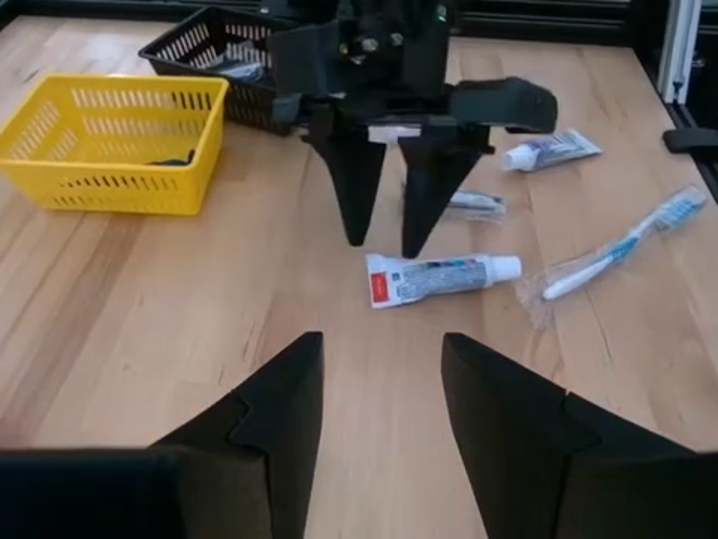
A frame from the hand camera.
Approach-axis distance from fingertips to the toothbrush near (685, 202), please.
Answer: 0.259 m.
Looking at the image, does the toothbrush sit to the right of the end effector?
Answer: Yes.
